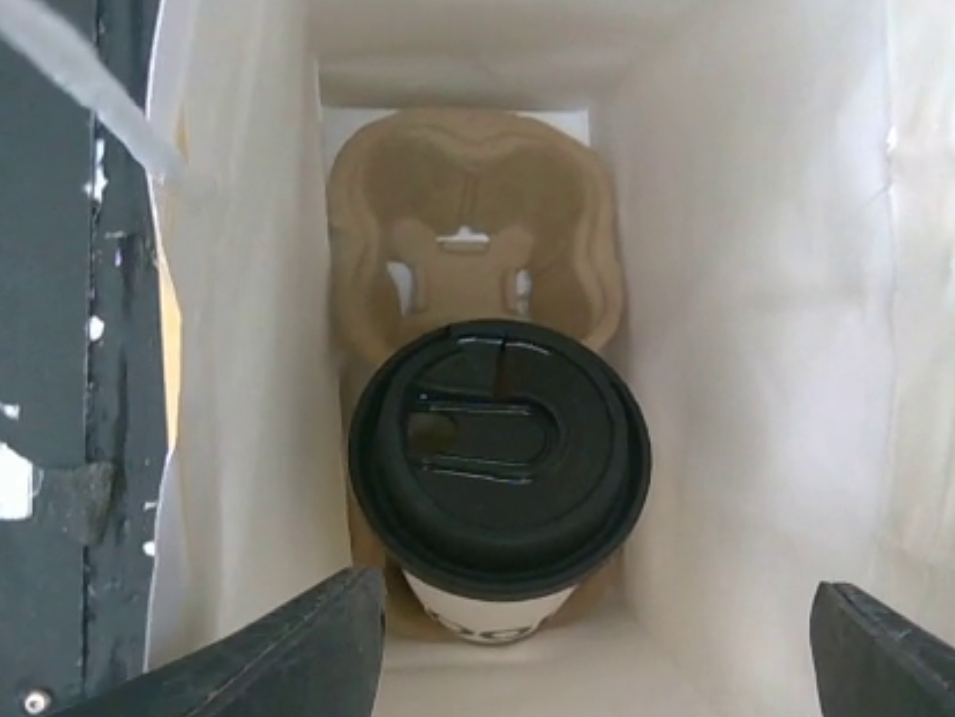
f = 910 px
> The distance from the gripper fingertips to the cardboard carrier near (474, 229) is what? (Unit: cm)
25.4cm.
